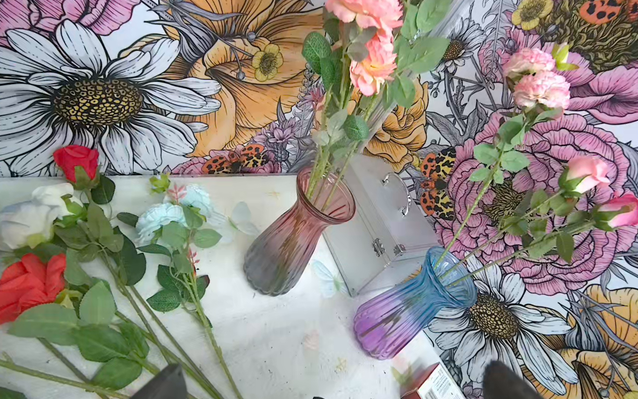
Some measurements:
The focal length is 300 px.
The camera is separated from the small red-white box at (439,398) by 531 millimetres.
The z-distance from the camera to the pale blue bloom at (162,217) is 469 millimetres.
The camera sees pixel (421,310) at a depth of 490 millimetres.
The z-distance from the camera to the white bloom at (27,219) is 378 millimetres.
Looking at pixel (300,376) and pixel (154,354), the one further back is pixel (300,376).
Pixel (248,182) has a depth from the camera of 708 millimetres.
